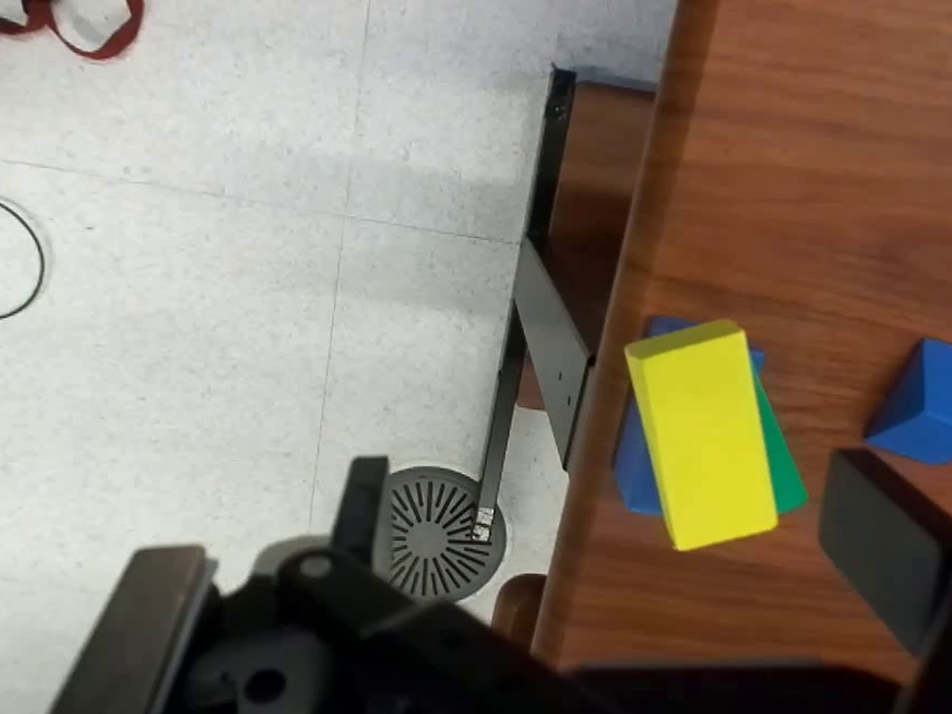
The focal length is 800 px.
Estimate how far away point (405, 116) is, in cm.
94.4
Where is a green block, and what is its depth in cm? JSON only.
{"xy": [787, 487], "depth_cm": 23.1}
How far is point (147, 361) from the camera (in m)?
1.042
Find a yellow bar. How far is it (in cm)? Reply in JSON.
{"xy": [690, 364], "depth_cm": 20.8}
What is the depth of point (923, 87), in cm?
24.0
